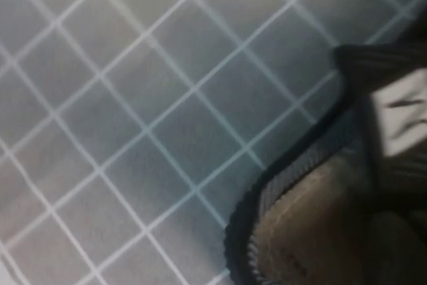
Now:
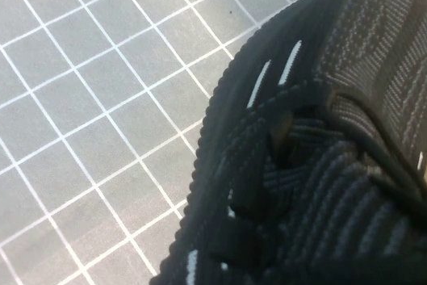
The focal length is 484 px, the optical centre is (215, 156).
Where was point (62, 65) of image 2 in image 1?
out of view
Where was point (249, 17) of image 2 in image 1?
out of view
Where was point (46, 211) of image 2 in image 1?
[144, 26]
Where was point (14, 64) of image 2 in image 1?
out of view
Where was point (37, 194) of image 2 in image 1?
[131, 8]
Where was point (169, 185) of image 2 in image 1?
out of view
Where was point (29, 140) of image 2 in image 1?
out of view
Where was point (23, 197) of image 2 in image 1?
[116, 13]
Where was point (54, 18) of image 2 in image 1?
out of view
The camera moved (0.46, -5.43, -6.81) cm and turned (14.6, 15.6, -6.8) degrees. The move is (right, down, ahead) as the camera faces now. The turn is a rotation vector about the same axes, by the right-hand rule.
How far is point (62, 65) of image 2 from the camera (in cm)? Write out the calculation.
Match in image 1: out of view, so can't triangulate
Depth: about 40.1 cm
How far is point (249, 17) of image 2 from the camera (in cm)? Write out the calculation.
Match in image 1: out of view, so can't triangulate
Depth: about 44.1 cm
